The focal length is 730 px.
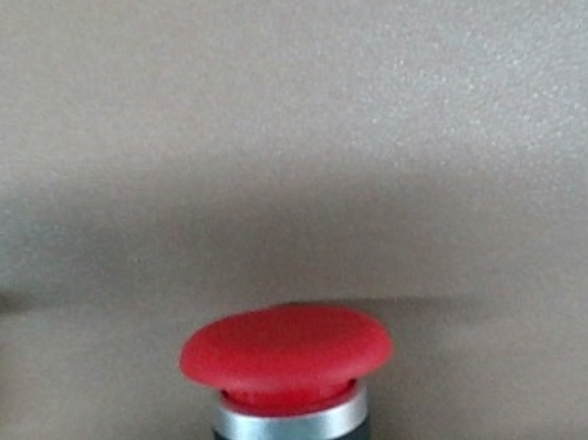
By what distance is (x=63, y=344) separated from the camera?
163 mm

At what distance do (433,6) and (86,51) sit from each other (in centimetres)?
7.2

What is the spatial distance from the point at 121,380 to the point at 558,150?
105 mm

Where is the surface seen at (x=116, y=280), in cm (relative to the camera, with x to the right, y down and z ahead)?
(-3.8, 1.3, 16.1)

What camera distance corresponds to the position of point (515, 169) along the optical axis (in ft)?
0.48

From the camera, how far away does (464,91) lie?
5.81 inches

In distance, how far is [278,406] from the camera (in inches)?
5.21

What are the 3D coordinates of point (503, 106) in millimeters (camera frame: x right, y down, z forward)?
(43, -23, 147)

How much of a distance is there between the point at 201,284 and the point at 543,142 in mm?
77

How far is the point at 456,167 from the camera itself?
149 millimetres

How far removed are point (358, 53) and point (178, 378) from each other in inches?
3.11

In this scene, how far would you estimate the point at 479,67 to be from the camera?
147 mm

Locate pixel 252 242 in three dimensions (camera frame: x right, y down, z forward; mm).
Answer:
(-9, 5, 156)

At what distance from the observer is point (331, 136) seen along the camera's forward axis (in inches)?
5.98

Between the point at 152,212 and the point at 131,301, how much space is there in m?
0.02

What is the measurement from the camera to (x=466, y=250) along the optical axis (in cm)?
15.0

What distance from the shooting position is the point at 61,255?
0.531 feet
